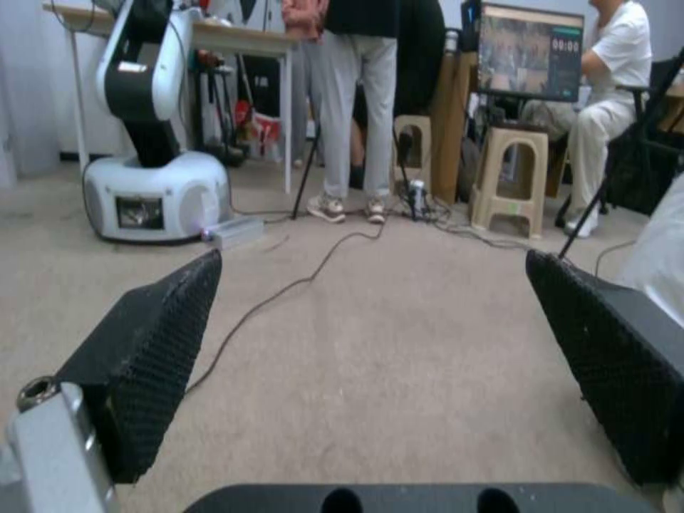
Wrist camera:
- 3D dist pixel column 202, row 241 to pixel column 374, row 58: 0.98 metres
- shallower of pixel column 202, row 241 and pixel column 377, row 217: pixel column 202, row 241
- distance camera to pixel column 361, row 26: 1.50 metres
